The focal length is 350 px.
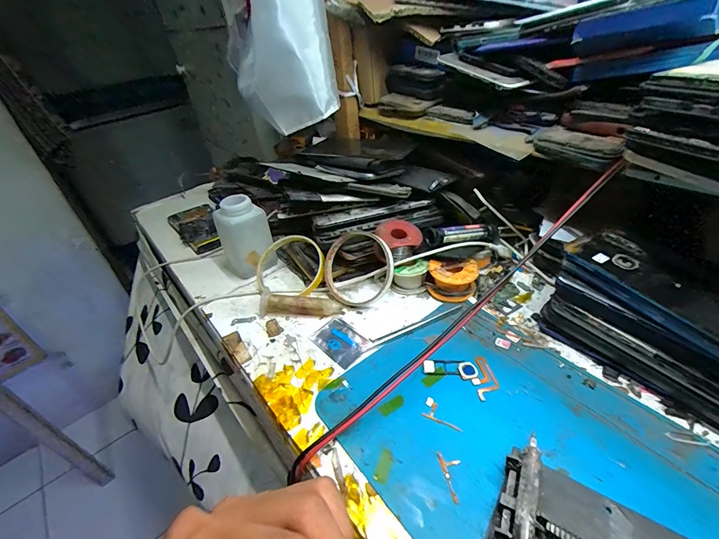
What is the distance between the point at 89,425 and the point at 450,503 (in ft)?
5.683

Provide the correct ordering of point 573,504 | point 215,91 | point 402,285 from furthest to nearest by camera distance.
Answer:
point 215,91
point 402,285
point 573,504

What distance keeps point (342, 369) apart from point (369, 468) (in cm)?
9.4

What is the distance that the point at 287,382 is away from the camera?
32.4 cm

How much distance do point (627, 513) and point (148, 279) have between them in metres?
0.688

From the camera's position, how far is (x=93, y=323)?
4.577 ft

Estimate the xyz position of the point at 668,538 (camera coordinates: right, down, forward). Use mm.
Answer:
(186, 161, 212)

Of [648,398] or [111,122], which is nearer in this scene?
[648,398]

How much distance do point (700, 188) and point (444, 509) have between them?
281 millimetres

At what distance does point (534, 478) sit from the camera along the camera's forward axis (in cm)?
22.6

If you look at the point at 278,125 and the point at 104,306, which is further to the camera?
the point at 104,306

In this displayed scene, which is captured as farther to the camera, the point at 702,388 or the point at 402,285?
the point at 402,285

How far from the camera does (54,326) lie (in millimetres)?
1325

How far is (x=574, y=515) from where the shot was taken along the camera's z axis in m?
0.222

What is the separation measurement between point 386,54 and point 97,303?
146.4 cm

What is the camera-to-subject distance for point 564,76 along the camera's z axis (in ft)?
1.107

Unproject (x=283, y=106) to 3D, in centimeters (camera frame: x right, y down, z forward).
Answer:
(-9.5, -20.5, 44.5)

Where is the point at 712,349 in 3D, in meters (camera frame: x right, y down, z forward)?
(0.235, 0.054, 0.235)

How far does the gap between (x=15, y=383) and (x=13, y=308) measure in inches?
11.35

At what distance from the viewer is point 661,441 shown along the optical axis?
0.256 metres

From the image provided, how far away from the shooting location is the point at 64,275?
1.305 meters

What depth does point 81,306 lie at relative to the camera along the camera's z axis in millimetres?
1355

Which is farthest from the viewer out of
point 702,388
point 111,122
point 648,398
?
point 111,122
